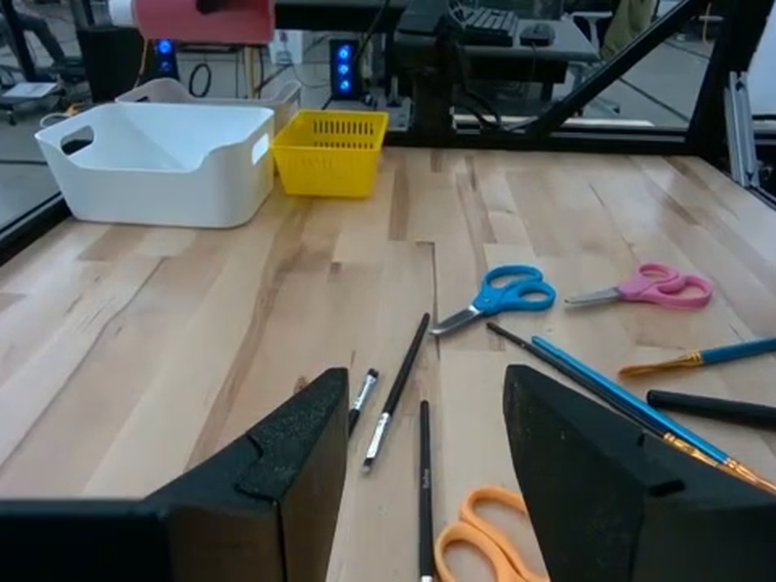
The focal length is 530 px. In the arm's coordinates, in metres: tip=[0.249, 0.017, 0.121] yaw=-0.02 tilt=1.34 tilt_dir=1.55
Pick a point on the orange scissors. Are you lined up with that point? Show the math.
Orange scissors: pixel (471, 531)
Going straight down, the gripper lands: below the image
Error right in the image ≈ 0.029 m
Error up in the image ≈ 0.057 m
Image right, in the arm's axes = (cos(yaw), sin(yaw)) = (cos(-0.02), sin(-0.02)) = (1.000, -0.020)
Image up, in the arm's axes = (-sin(yaw), cos(yaw)) = (0.020, 1.000)
Move = error right × image right + error up × image up = 0.029 × (1.000, -0.020) + 0.057 × (0.020, 1.000) = (0.030, 0.056) m
New position = tip + move = (0.249, 0.017) + (0.030, 0.056) = (0.279, 0.073) m
Length of the move = √(0.030² + 0.056²) = 0.064 m
Lined up (within 0.02 m)? 0.064 ≥ 0.02, so no
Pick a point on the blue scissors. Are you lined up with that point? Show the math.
Blue scissors: pixel (497, 299)
Going straight down, the gripper lands: below the image
Error right in the image ≈ 0.075 m
Error up in the image ≈ 0.244 m
Image right, in the arm's axes = (cos(yaw), sin(yaw)) = (cos(-0.02), sin(-0.02)) = (1.000, -0.020)
Image up, in the arm's axes = (-sin(yaw), cos(yaw)) = (0.020, 1.000)
Move = error right × image right + error up × image up = 0.075 × (1.000, -0.020) + 0.244 × (0.020, 1.000) = (0.080, 0.242) m
New position = tip + move = (0.249, 0.017) + (0.080, 0.242) = (0.329, 0.259) m
Length of the move = √(0.080² + 0.242²) = 0.255 m
Lined up (within 0.02 m)? 0.255 ≥ 0.02, so no
